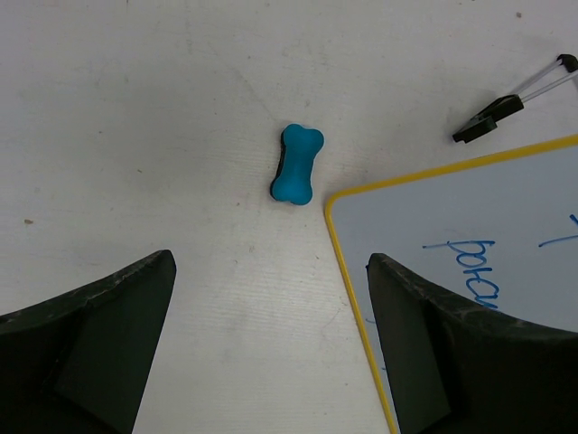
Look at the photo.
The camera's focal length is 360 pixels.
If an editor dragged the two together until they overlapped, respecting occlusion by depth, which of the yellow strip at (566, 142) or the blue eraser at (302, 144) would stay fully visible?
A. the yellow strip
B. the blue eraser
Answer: A
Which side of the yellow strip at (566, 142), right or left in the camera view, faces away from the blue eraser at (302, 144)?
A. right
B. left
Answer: A
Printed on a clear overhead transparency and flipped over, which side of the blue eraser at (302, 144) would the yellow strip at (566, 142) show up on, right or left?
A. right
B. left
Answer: B
